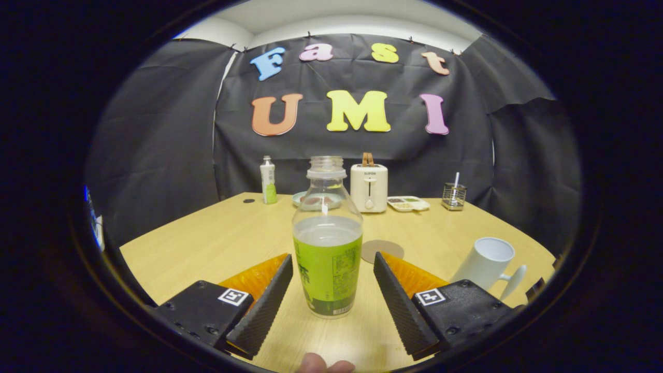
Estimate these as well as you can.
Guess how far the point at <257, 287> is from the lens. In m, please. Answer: 0.081
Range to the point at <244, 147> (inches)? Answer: 31.0
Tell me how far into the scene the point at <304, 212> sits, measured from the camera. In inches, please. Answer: 4.6
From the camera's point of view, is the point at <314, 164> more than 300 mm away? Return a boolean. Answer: false
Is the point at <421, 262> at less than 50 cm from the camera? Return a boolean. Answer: true
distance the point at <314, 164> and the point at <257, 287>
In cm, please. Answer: 10.8
